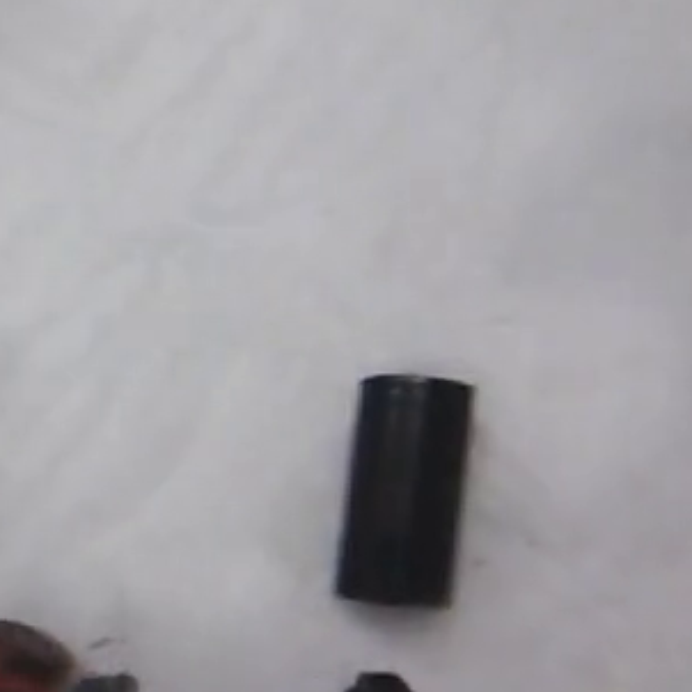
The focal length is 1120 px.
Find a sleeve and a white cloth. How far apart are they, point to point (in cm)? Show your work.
Sleeve: pixel (404, 491), depth ~ 16.5 cm
White cloth: pixel (525, 173), depth ~ 17.7 cm
Difference across the image ~ 5.4 cm
Depth difference = 17.7 - 16.5 = 1.2 cm
Straight-line distance = sqrt(difference across the image**2 + depth difference**2) = sqrt(5.4**2 + 1.2**2) = 5.5 cm
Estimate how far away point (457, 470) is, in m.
0.169
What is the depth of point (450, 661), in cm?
17.5
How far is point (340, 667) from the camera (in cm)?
17.6
